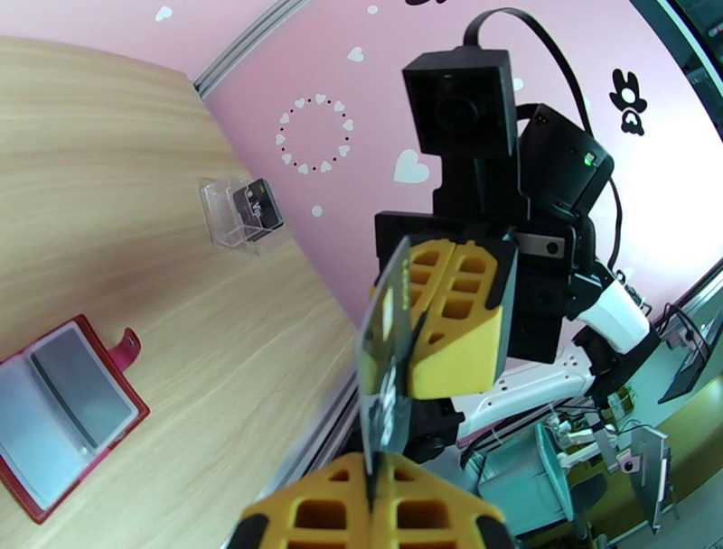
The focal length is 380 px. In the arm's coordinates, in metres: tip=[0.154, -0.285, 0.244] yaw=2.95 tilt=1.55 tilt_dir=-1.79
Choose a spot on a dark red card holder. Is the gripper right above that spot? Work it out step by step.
Dark red card holder: at (69, 421)
Where the gripper would land: (109, 540)
Gap right in the picture ≈ -0.065 m
Gap up in the picture ≈ 0.064 m
Picture right, in the arm's axes = (cos(yaw), sin(yaw)) = (cos(2.95), sin(2.95)) = (-0.982, 0.190)
Picture up, in the arm's axes = (-sin(yaw), cos(yaw)) = (-0.190, -0.982)
Move = gap right · picture right + gap up · picture up = -0.065 · (-0.982, 0.190) + 0.064 · (-0.190, -0.982) = (0.052, -0.075) m
Goal = tip + move = (0.154, -0.285) + (0.052, -0.075) = (0.206, -0.360) m
Length of the move = √(0.052² + (-0.075)²) = 0.091 m
Lined up (within 0.02 m)? 0.091 ≥ 0.02, so no
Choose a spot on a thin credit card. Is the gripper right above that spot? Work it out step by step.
Thin credit card: at (385, 362)
Where the gripper would land: (109, 540)
Gap right in the picture ≈ -0.015 m (as if seen from straight overhead; perspective puts the point's pixel right of the landing spot)
Gap up in the picture ≈ 0.019 m
Picture right, in the arm's axes = (cos(yaw), sin(yaw)) = (cos(2.95), sin(2.95)) = (-0.982, 0.190)
Picture up, in the arm's axes = (-sin(yaw), cos(yaw)) = (-0.190, -0.982)
Move = gap right · picture right + gap up · picture up = -0.015 · (-0.982, 0.190) + 0.019 · (-0.190, -0.982) = (0.011, -0.022) m
Goal = tip + move = (0.154, -0.285) + (0.011, -0.022) = (0.165, -0.307) m
Length of the move = √(0.011² + (-0.022)²) = 0.025 m
Lined up (within 0.02 m)? 0.025 ≥ 0.02, so no
